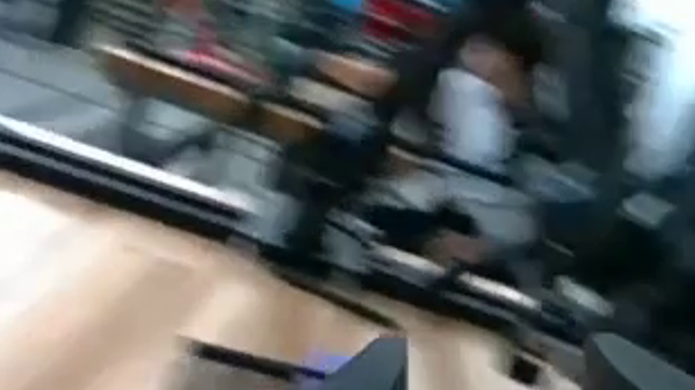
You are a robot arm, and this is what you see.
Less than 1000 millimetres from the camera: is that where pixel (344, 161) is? Yes.
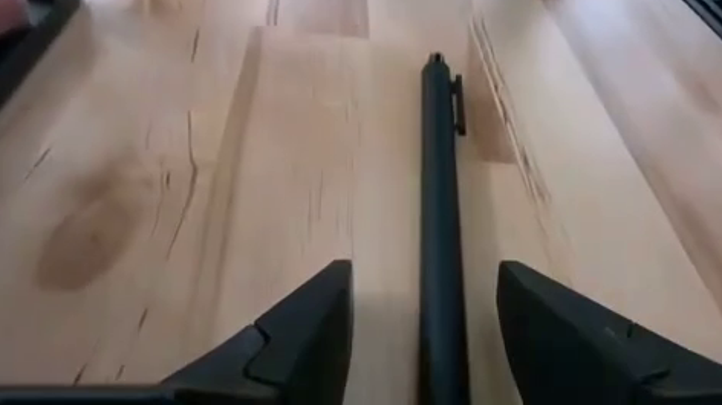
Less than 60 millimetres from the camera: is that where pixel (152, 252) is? No.
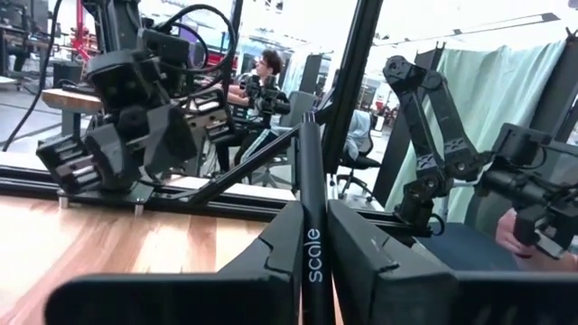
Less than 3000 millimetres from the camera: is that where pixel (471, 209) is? Yes.
